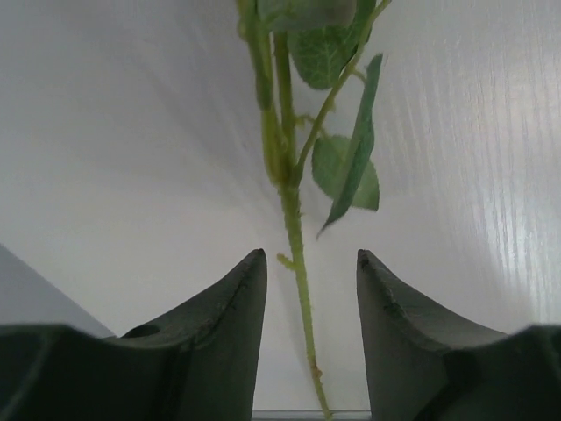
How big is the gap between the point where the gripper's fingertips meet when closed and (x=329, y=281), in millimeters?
47

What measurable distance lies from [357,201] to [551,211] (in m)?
0.074

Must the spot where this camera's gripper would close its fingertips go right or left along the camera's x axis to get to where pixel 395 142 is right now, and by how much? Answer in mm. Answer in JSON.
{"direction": "right", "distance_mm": 29}

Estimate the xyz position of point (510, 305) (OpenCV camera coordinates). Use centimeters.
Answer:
(11.1, 4.6, 17.2)

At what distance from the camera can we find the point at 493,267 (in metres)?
0.158

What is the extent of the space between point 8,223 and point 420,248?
21.9 cm

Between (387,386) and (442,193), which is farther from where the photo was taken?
(442,193)

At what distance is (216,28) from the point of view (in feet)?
0.392

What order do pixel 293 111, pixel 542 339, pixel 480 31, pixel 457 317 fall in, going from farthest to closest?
pixel 293 111 > pixel 480 31 > pixel 457 317 > pixel 542 339

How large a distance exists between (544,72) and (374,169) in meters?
0.061

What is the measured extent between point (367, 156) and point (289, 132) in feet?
0.098

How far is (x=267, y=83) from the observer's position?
5.00 inches

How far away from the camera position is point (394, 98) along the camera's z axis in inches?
4.72

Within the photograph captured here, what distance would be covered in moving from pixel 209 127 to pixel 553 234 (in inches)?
5.55

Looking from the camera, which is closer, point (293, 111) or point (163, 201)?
point (293, 111)

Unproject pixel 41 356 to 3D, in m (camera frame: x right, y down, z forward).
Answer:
(-0.020, 0.012, 0.034)

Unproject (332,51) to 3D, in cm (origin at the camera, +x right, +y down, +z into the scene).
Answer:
(1.6, -4.8, 11.2)

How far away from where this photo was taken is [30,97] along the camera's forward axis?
15.7cm

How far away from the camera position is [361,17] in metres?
0.105

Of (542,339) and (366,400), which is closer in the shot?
(542,339)

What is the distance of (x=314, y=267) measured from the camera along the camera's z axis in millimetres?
185

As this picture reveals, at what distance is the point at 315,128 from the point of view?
13.3cm

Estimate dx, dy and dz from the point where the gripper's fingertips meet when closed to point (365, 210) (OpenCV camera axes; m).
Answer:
(0.023, -0.019, 0.005)

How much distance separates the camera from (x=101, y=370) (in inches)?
1.60

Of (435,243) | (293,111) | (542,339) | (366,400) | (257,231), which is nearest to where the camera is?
(542,339)

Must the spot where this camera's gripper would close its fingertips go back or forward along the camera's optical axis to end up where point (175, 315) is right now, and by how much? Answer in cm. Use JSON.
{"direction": "back", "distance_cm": 6.3}

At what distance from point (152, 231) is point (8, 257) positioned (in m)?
0.117
